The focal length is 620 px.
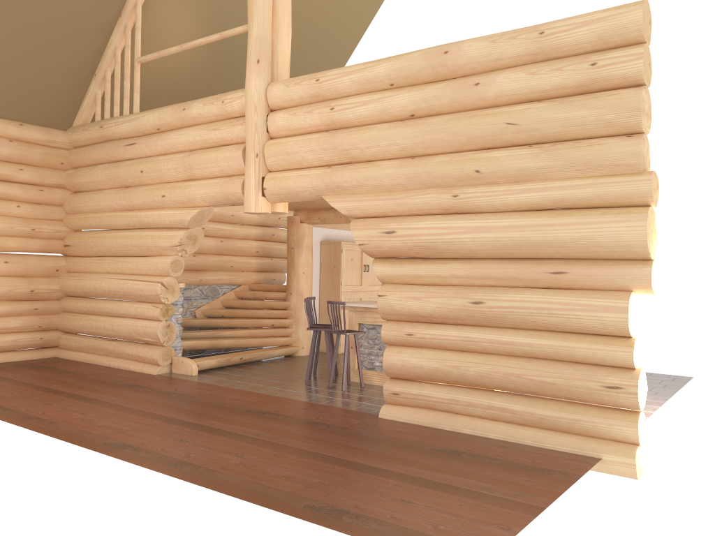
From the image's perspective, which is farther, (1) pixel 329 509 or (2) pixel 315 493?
(2) pixel 315 493

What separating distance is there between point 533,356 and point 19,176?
9.67 m

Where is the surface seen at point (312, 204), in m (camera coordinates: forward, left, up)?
(11.91, 0.87, 1.22)

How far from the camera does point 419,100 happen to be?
7.47 meters

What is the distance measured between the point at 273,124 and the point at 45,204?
220 inches

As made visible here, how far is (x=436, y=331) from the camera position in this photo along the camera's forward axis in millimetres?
7216

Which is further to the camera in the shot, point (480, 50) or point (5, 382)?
point (5, 382)

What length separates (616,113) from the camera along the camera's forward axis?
6078mm

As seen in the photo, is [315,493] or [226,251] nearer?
[315,493]

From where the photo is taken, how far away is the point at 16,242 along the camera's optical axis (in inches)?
448

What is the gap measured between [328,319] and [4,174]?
6768 mm

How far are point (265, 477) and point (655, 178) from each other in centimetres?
465

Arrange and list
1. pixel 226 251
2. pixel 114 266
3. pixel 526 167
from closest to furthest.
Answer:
pixel 526 167 → pixel 114 266 → pixel 226 251

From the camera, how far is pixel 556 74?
21.3 ft

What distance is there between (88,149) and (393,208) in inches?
275

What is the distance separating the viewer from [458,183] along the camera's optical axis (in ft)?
23.4

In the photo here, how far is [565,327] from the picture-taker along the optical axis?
6.36 m

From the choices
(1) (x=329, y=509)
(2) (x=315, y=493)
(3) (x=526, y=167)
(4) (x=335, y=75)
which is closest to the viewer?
(1) (x=329, y=509)

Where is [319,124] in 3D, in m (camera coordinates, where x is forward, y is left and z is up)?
(8.43, 0.52, 1.95)

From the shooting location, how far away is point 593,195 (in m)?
6.22

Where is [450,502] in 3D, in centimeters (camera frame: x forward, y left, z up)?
(480, -72, -182)

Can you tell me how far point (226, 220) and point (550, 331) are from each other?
26.8 feet

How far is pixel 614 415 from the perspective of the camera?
19.9ft
